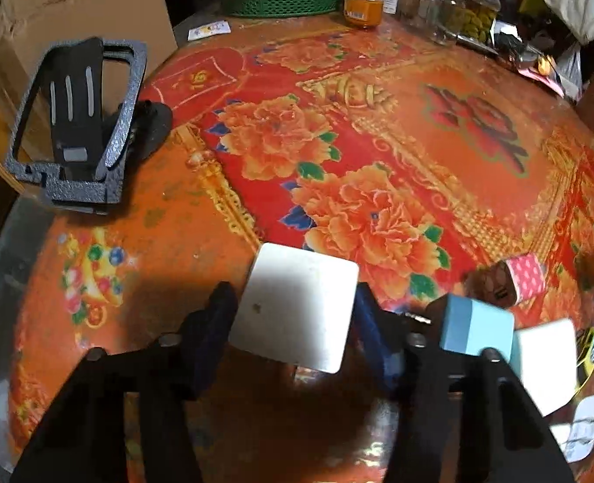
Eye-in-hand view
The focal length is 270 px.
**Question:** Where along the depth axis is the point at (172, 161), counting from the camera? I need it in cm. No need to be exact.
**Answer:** Roughly 20 centimeters from the viewpoint.

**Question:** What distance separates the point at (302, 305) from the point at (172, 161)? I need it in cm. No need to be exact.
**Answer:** Roughly 16 centimeters in a straight line.

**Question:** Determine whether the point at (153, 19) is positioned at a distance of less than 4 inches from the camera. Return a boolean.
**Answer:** false

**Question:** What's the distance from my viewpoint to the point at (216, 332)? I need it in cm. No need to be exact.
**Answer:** It's about 9 centimeters away.

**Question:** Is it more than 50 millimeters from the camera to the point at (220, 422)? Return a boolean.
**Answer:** true

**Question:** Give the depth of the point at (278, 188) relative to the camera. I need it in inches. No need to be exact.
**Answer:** 7 inches.

